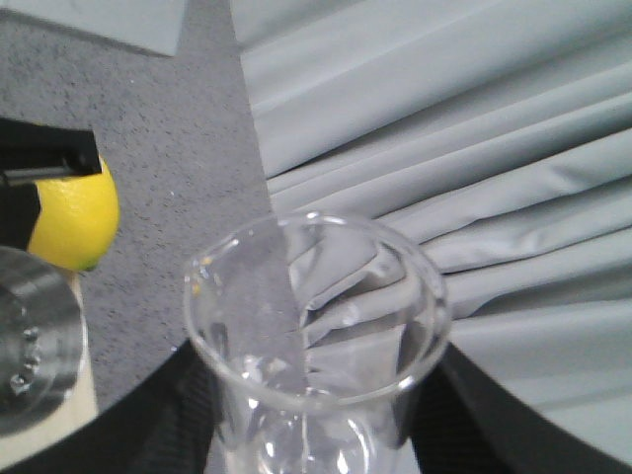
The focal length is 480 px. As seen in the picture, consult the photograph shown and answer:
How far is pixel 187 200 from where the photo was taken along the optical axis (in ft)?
1.615

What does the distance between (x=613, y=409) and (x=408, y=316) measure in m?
0.513

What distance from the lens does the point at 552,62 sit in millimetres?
544

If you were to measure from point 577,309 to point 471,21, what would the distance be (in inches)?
13.19

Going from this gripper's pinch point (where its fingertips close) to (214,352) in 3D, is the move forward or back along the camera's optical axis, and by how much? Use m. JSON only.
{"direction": "back", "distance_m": 0.019}

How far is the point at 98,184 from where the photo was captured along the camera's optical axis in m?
0.286

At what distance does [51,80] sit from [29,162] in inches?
9.85

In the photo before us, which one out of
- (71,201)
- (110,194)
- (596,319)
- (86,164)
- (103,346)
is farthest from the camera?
(596,319)

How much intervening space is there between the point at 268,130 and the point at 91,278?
1.182 ft

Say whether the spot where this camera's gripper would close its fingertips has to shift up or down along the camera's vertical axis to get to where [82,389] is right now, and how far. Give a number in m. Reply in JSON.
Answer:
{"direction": "down", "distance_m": 0.073}

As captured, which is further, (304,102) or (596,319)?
(304,102)

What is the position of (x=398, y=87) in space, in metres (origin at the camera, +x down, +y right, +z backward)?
(-0.168, 0.096, -0.588)

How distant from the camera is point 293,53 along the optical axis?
2.209 ft

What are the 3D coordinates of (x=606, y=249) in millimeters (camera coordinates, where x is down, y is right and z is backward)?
(22, 279, -474)

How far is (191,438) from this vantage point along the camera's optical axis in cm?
8.5

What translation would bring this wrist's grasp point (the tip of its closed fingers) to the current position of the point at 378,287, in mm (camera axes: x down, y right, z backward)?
(-16, 14, -4)

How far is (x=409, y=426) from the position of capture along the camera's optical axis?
0.367ft

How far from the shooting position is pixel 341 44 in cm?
65.0

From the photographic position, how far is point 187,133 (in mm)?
524

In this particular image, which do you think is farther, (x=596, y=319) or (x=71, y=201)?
(x=596, y=319)

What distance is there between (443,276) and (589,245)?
0.474ft

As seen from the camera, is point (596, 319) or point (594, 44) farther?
point (594, 44)

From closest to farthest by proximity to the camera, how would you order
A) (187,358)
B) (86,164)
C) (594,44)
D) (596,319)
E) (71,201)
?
1. (187,358)
2. (86,164)
3. (71,201)
4. (596,319)
5. (594,44)

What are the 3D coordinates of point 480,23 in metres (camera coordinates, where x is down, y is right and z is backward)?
(-0.229, 0.181, -0.550)

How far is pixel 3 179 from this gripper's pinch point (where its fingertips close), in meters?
0.108

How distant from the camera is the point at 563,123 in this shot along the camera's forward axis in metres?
0.494

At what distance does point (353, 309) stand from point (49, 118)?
1.133 ft
